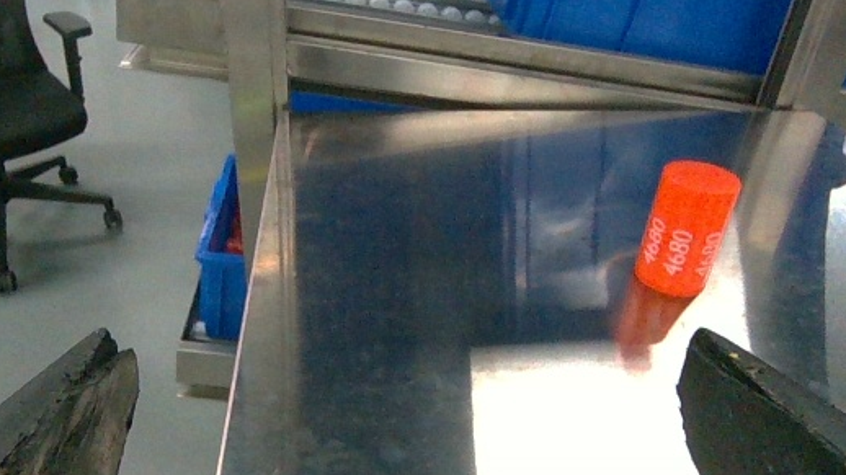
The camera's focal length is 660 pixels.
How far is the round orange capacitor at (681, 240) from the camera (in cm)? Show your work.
Physical size: about 9.3 cm
Opposite edges: (664, 293), (707, 163)
Apparent size = sqrt((707 - 664)^2 + (293 - 163)^2) = 137 px
Distance = focal length * physical size / apparent size = 660 * 9.3 / 137 = 44.8 cm
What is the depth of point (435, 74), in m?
0.74
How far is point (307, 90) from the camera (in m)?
0.76
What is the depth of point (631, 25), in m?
0.80
